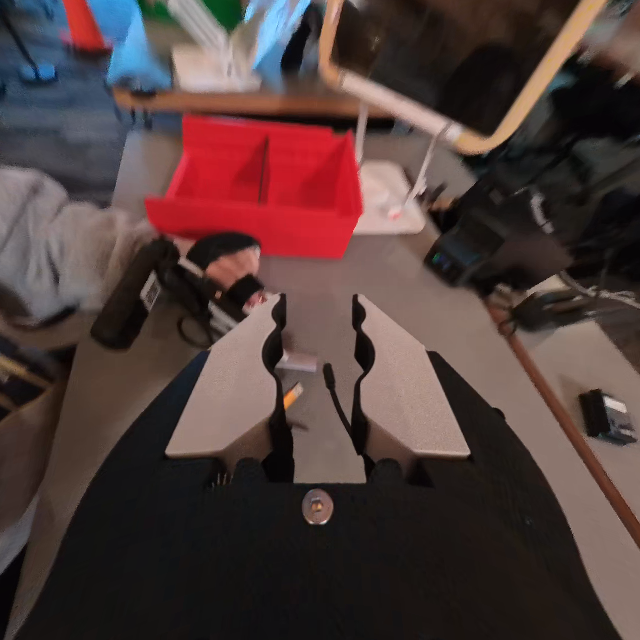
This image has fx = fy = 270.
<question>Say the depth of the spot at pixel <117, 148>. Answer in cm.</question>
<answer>166.9 cm</answer>
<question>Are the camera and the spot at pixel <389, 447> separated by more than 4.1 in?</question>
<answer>No</answer>
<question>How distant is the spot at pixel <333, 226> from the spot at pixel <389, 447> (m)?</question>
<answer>0.360 m</answer>
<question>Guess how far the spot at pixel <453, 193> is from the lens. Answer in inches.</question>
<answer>23.4 in</answer>
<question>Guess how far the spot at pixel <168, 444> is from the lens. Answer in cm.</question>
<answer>6.5 cm</answer>
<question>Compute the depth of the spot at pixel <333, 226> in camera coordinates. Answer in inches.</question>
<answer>15.2 in</answer>
